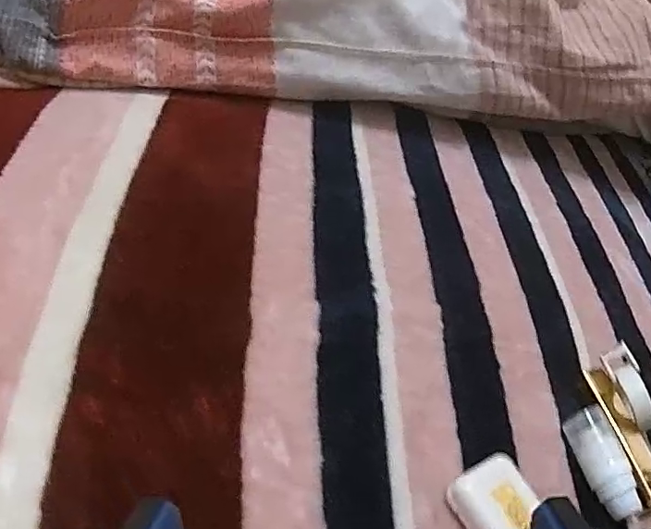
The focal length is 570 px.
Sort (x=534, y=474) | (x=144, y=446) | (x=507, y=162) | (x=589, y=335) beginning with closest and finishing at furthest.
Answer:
(x=144, y=446) → (x=534, y=474) → (x=589, y=335) → (x=507, y=162)

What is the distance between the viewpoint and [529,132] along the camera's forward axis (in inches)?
20.97

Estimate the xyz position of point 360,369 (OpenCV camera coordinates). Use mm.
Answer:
(16, 48, 259)

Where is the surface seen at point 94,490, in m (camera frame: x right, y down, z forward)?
(-0.085, 0.078, 0.181)

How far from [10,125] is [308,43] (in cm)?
21.1

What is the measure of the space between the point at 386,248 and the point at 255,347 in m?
0.113

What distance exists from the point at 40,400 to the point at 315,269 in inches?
6.05

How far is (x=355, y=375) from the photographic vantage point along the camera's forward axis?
0.256 m

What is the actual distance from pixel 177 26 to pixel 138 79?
0.151 feet

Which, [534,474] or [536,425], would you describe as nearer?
[534,474]

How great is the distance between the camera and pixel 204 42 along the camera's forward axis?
1.229 feet

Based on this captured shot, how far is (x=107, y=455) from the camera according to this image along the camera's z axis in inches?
7.58

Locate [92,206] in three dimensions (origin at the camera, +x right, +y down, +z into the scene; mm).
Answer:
(-122, -33, 281)

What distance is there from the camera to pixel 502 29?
42.9 cm

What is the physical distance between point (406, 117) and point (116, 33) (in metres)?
0.240

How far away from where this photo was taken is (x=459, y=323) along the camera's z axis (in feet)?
0.995

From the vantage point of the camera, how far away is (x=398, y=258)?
12.84 inches

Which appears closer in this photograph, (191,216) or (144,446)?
(144,446)

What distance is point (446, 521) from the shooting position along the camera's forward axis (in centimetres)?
21.6

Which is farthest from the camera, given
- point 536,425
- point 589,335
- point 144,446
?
point 589,335

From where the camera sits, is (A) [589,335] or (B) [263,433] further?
(A) [589,335]

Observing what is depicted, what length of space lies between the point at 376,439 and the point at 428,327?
0.079 meters

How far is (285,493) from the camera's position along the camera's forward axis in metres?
0.204
